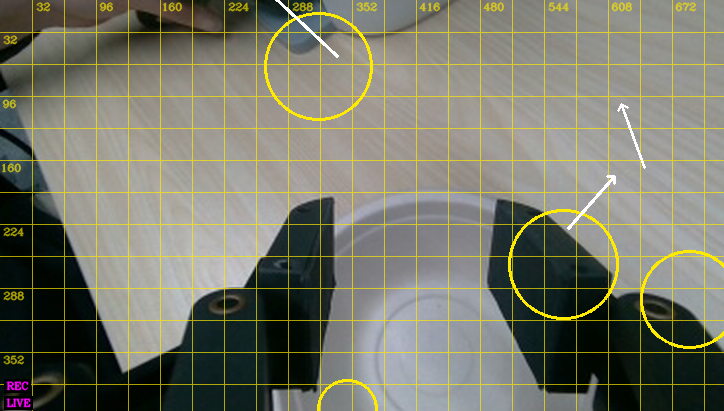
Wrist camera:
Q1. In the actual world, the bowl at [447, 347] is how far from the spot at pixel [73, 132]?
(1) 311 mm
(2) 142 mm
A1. 1

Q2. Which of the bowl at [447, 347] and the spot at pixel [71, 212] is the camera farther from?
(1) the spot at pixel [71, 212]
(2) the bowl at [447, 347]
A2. 1

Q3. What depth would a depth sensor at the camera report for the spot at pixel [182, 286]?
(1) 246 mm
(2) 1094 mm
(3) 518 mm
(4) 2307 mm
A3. 1

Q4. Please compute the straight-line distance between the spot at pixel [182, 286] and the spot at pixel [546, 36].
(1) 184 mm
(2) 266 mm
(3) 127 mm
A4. 2

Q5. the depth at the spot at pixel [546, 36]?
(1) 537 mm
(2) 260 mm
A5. 2

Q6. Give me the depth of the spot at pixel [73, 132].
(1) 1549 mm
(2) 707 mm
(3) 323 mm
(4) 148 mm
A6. 3

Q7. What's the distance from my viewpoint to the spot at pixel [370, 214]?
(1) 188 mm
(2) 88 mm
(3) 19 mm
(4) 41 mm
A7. 1

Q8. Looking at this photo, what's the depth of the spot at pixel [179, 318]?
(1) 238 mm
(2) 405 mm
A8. 1

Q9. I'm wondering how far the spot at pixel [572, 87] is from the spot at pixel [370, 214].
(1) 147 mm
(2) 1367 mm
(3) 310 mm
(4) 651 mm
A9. 1

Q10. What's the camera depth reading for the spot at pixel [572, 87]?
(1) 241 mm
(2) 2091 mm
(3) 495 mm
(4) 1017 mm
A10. 1

